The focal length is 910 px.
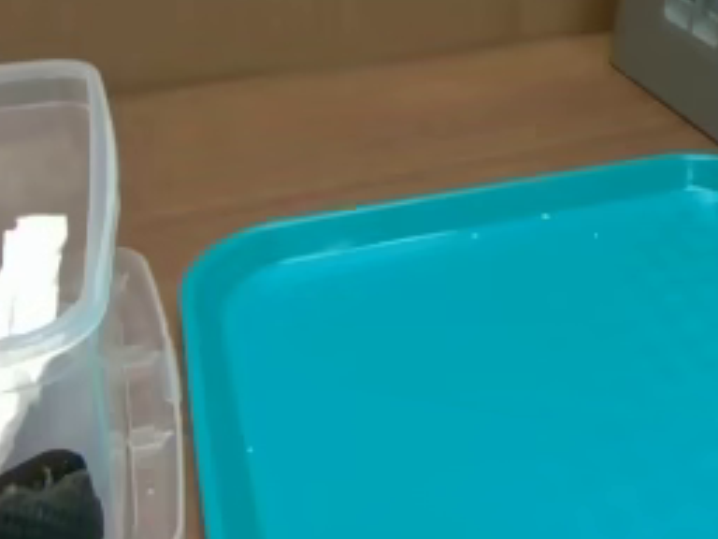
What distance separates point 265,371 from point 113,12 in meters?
0.303

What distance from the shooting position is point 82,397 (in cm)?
25.5

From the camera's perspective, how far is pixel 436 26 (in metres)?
0.636

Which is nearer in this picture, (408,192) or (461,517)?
(461,517)

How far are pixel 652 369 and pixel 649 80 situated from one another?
28.6 cm

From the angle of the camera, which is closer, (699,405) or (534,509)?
(534,509)

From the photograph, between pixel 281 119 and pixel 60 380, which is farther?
pixel 281 119

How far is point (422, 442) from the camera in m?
0.339

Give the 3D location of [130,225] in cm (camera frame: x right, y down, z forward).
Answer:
(-10.9, -2.3, 47.7)

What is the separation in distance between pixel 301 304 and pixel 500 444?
0.118 metres

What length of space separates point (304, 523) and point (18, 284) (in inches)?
5.56

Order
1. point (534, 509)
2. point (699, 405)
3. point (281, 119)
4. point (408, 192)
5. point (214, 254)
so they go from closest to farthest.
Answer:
point (534, 509), point (699, 405), point (214, 254), point (408, 192), point (281, 119)

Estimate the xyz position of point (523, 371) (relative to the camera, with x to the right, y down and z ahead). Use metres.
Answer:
(0.066, 0.041, 0.365)

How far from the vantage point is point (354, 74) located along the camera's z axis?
0.621 m

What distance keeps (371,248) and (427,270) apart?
33 mm

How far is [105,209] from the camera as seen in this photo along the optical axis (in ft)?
0.960

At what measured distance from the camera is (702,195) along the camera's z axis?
462 millimetres

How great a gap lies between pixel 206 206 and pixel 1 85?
0.443 feet

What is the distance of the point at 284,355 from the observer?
1.266 feet

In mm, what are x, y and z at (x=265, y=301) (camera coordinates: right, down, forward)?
(-39, 13, 415)

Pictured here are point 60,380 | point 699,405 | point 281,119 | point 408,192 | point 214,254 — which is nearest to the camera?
point 60,380

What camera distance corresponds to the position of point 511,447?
1.088 ft

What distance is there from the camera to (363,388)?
364mm
